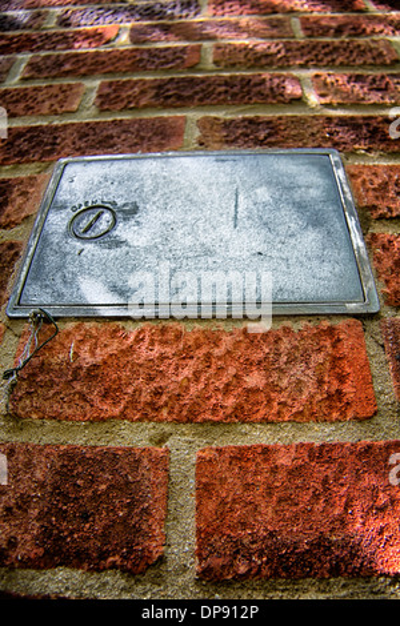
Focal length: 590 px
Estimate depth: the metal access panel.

41.5 centimeters

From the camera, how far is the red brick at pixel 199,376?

36.9 centimeters

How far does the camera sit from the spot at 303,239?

41.0 centimeters

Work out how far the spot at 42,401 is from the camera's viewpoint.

36.9 centimeters

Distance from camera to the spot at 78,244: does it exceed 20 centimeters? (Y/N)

Y

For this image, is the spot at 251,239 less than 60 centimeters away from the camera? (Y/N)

Y

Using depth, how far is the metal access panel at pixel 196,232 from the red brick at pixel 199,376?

10.6 centimeters

